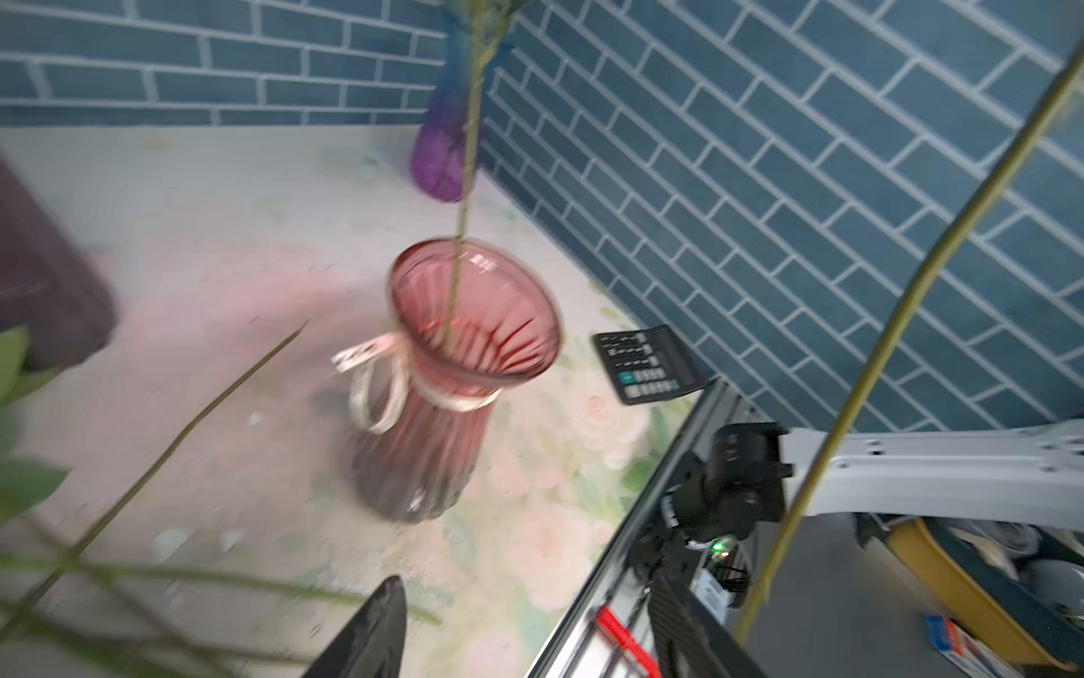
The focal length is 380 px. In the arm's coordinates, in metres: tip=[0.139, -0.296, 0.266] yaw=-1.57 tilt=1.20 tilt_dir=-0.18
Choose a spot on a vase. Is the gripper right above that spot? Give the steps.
Vase: at (419, 443)
Where the gripper would land: (370, 671)
Error right in the image ≈ -0.012 m, ignoring height (the point only appears right of the landing spot because of the viewpoint)
Error up in the image ≈ 0.110 m
Image right, in the arm's axes = (cos(yaw), sin(yaw)) = (cos(-1.57), sin(-1.57)) = (0.001, -1.000)
Image up, in the arm's axes = (-sin(yaw), cos(yaw)) = (1.000, 0.001)
Move = error right × image right + error up × image up = -0.012 × (0.001, -1.000) + 0.110 × (1.000, 0.001) = (0.110, 0.012) m
New position = tip + move = (0.139, -0.296) + (0.110, 0.012) = (0.249, -0.284) m
Length of the move = √(0.110² + 0.012²) = 0.111 m
Lined up (within 0.02 m)? 0.111 ≥ 0.02, so no
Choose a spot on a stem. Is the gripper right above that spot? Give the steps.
Stem: at (114, 570)
Where the gripper would land: (370, 671)
Error right in the image ≈ -0.175 m
Error up in the image ≈ 0.047 m
Image right, in the arm's axes = (cos(yaw), sin(yaw)) = (cos(-1.57), sin(-1.57)) = (0.001, -1.000)
Image up, in the arm's axes = (-sin(yaw), cos(yaw)) = (1.000, 0.001)
Move = error right × image right + error up × image up = -0.175 × (0.001, -1.000) + 0.047 × (1.000, 0.001) = (0.047, 0.175) m
New position = tip + move = (0.139, -0.296) + (0.047, 0.175) = (0.186, -0.121) m
Length of the move = √(0.047² + 0.175²) = 0.181 m
Lined up (within 0.02 m)? 0.181 ≥ 0.02, so no
